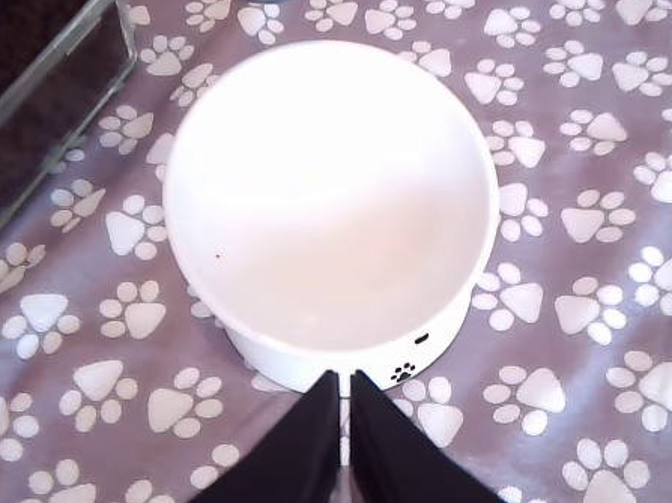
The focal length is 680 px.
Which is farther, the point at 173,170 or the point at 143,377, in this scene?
the point at 143,377

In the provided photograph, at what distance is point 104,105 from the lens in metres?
0.390

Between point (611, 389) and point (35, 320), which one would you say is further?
point (35, 320)

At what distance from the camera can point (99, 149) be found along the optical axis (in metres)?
0.375

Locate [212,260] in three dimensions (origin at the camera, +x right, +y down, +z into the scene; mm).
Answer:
(-49, 4, 272)

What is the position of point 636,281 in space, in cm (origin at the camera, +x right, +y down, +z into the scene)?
(13.8, 1.4, 31.5)

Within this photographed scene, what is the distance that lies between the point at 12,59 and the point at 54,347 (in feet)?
0.530

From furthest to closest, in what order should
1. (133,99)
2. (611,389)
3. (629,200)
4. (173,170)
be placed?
(133,99) > (629,200) > (611,389) > (173,170)

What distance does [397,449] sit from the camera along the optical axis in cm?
9.7

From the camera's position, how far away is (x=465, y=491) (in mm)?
86

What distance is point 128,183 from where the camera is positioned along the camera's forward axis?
1.165 ft

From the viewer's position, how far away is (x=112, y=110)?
1.277 feet

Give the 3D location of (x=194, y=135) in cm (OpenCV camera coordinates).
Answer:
(-5.6, -4.6, 26.8)

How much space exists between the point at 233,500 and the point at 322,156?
0.232m

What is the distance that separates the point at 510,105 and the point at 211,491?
1.072ft

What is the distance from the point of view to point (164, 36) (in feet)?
1.371

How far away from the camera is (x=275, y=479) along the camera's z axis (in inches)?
3.49

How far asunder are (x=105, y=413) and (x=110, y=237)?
0.089m

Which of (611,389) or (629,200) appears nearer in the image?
(611,389)

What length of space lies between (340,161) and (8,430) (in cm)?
18.7

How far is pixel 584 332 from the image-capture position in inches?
11.94

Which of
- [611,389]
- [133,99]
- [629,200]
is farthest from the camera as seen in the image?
[133,99]

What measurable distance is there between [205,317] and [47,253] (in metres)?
0.088
